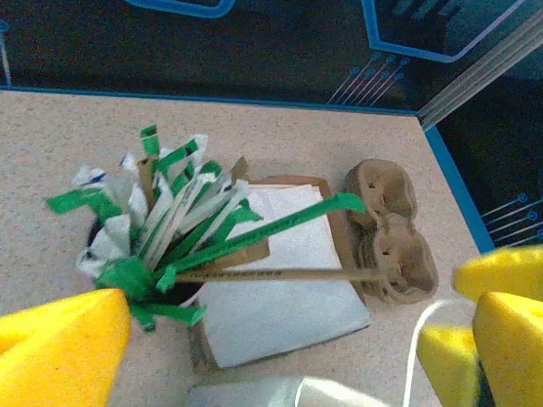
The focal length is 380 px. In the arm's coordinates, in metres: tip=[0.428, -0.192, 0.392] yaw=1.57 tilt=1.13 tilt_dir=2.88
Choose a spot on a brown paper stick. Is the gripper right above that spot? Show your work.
Brown paper stick: at (261, 274)
Going straight down, the gripper lands at: (116, 394)
Gap right in the image ≈ 0.058 m
Gap up in the image ≈ 0.068 m
Image right, in the arm's axes = (cos(yaw), sin(yaw)) = (cos(1.57), sin(1.57)) = (0.001, 1.000)
Image up, in the arm's axes = (-sin(yaw), cos(yaw)) = (-1.000, 0.001)
Move = gap right * image right + gap up * image up = 0.058 * (0.001, 1.000) + 0.068 * (-1.000, 0.001) = (-0.068, 0.058) m
New position = tip + move = (0.428, -0.192) + (-0.068, 0.058) = (0.360, -0.134) m
Length of the move = sqrt((-0.068)^2 + 0.058^2) = 0.089 m
Lined up (within 0.02 m)? 0.089 >= 0.02, so no
